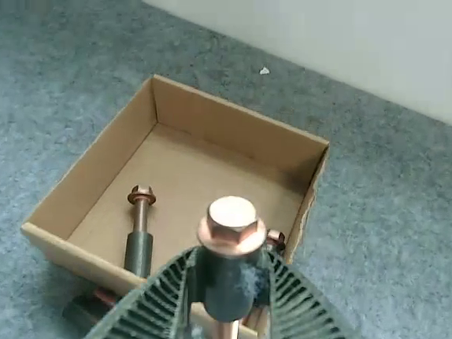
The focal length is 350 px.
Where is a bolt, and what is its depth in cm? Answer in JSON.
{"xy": [141, 197], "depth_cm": 27.0}
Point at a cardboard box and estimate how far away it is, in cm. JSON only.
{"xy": [179, 141], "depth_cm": 32.2}
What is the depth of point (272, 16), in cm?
37.4
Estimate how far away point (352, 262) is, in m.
0.279
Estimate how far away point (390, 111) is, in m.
0.378
